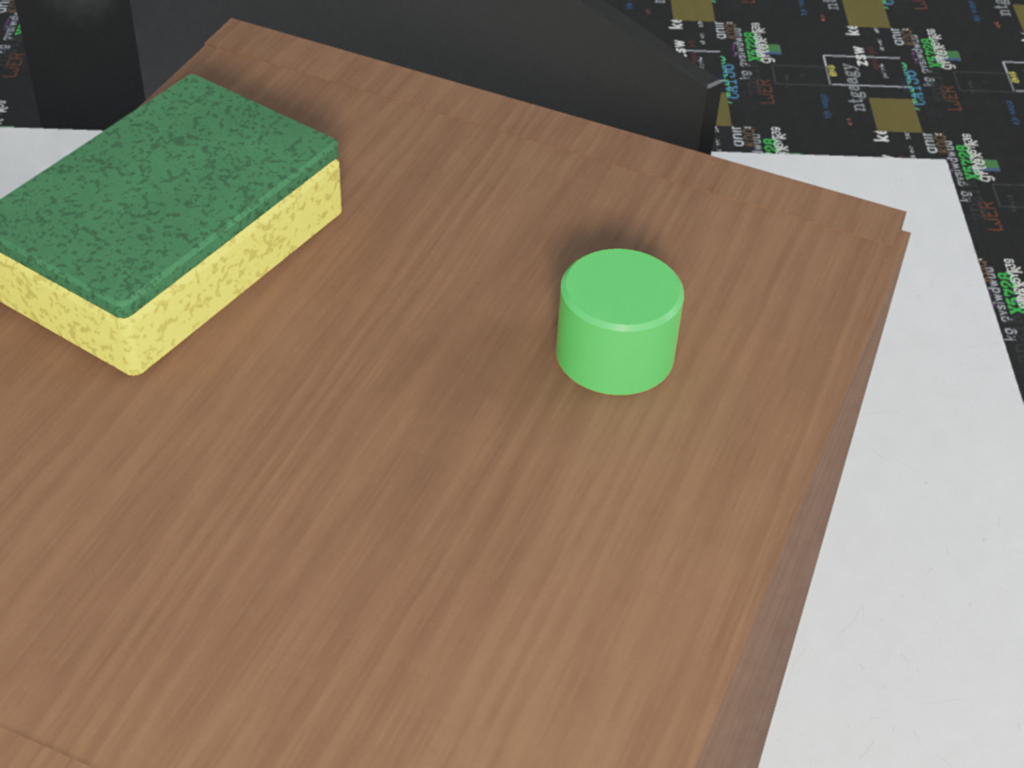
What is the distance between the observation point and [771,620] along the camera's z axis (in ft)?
1.38

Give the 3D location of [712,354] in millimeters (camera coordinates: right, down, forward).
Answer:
(54, -8, 418)

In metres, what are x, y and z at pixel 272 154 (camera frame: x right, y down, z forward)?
(-0.067, -0.064, 0.429)

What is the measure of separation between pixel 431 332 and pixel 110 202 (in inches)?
3.64

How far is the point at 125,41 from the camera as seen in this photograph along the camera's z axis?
195.2 centimetres

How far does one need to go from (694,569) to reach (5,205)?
0.671ft

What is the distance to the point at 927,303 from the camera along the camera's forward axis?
3.871 ft

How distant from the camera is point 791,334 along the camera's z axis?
0.42 meters

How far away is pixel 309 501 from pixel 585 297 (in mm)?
87

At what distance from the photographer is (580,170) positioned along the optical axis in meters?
0.47

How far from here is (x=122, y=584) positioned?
0.36 metres

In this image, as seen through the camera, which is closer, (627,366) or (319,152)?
(627,366)

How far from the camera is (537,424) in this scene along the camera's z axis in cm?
39.7

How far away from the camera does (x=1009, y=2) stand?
269.1 cm

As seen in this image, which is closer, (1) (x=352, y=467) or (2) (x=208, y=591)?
(2) (x=208, y=591)

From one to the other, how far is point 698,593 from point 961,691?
629mm
